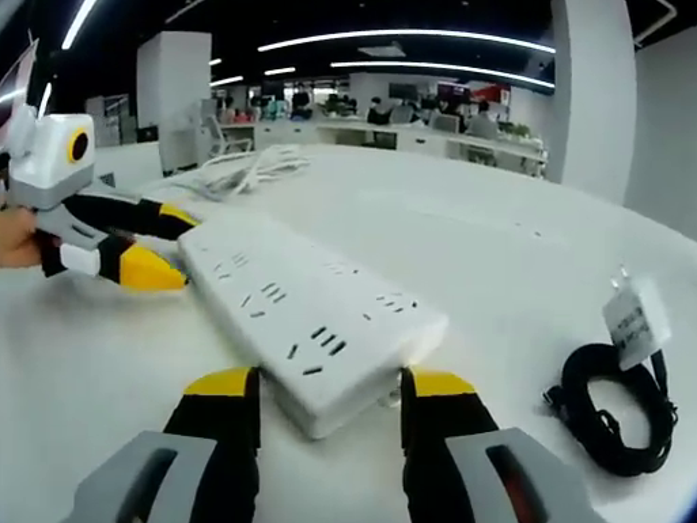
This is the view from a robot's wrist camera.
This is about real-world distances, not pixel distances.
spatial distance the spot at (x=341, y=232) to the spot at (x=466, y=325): 6 in.
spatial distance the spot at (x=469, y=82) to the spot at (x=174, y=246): 230 in.
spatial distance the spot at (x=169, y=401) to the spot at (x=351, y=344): 4 in.
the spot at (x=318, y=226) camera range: 12 in.
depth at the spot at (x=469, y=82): 171 in.
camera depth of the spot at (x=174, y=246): 10 in.
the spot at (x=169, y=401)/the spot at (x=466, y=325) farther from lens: The spot at (x=466, y=325).
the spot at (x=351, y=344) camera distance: 5 in.
